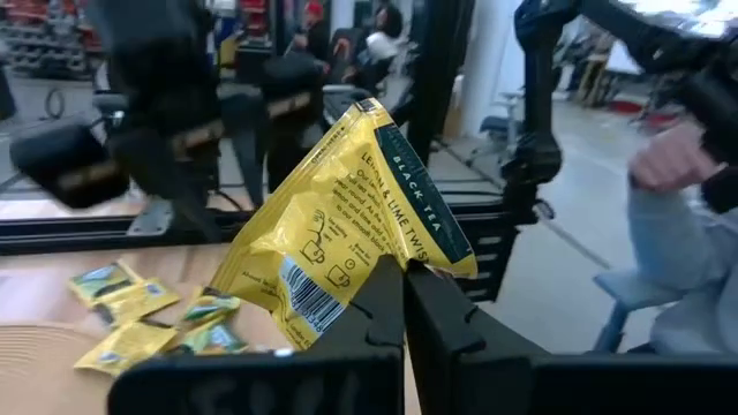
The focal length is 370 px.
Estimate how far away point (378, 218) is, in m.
0.104
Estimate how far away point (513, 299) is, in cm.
183.7
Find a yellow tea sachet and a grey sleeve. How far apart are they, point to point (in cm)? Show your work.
Yellow tea sachet: at (358, 208), depth ≈ 10.6 cm
Grey sleeve: at (685, 243), depth ≈ 58.3 cm
Offset in the image plane ≈ 50.1 cm
Depth offset = 58.3 - 10.6 = 47.7 cm
Total distance = √(offset in the image plane² + depth offset²) = √(50.1² + 47.7²) = 69.2 cm
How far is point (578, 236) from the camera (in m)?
2.479
